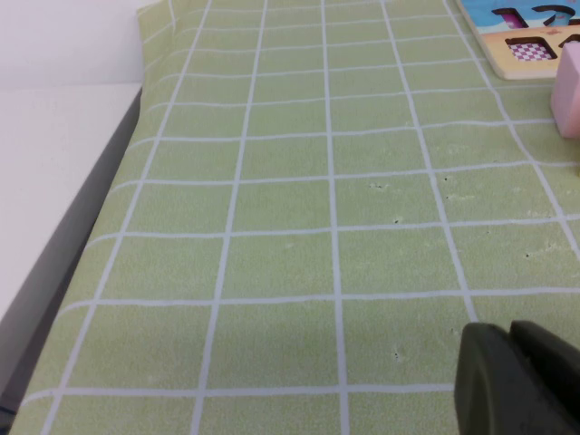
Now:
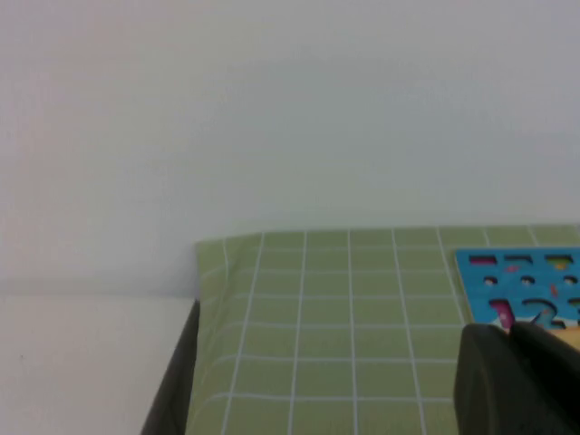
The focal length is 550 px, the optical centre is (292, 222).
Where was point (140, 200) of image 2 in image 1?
out of view
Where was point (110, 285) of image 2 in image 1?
[40, 71]
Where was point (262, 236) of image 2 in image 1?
out of view
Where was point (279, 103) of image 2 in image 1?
out of view
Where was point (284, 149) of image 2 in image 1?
out of view
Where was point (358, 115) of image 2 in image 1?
out of view
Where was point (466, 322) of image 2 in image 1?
[464, 32]
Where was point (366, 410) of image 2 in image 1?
[341, 107]
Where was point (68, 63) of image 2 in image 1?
out of view
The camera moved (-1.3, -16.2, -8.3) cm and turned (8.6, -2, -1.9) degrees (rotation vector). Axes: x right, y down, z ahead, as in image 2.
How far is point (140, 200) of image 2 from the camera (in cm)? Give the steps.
Same point in image 1: out of view, so can't triangulate
Depth by eye ≈ 65.6 cm
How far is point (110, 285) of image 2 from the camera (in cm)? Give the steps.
Same point in image 1: (40, 71)
Lens distortion: small
With the camera's turn undone = (40, 71) rotated by (-8.6, 2, 1.9) degrees = (73, 151)
Parallax in y = 151 - 285 = -134 px
Pixels from centre = 151 - 222 = -71 px
Depth = (focal length · move down - pixels from centre · move ahead) / parallax = (550 · (-16.2) - (-71) · (-8.3)) / (-134) = (-8910 - 589.3) / (-134) = -9499.3 / (-134) = 70.9 cm
